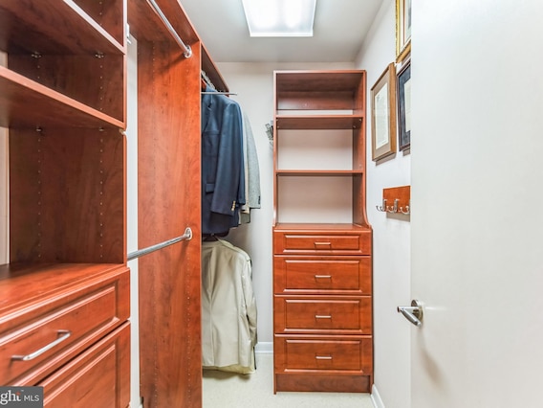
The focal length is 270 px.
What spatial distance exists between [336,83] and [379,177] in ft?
2.88

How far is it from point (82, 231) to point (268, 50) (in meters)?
1.79

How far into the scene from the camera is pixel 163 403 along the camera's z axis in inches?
58.4

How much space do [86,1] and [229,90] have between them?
1.44m

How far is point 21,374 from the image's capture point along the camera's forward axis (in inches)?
20.5

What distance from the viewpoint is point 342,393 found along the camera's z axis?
68.7 inches

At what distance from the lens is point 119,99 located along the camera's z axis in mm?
812

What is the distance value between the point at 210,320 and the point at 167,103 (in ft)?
4.72

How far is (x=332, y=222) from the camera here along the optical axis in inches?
86.4

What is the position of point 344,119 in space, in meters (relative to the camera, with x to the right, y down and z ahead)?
(0.54, -0.62, 1.93)

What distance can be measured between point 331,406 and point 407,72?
191 cm

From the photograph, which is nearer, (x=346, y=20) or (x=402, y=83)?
(x=402, y=83)

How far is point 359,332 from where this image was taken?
5.57 feet

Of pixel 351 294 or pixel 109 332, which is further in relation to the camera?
pixel 351 294

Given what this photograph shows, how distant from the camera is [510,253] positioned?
0.43m

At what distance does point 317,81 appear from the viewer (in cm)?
200

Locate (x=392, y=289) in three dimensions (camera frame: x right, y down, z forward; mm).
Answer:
(641, 453, 1388)

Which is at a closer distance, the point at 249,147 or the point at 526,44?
the point at 526,44

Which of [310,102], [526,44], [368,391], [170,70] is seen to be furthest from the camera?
[310,102]

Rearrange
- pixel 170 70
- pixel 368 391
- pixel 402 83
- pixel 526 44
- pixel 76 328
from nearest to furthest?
pixel 526 44 < pixel 76 328 < pixel 402 83 < pixel 170 70 < pixel 368 391

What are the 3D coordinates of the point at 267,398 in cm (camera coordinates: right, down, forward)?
(-2, 125, 172)

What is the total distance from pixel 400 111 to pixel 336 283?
108 cm

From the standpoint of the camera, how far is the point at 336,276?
67.6 inches
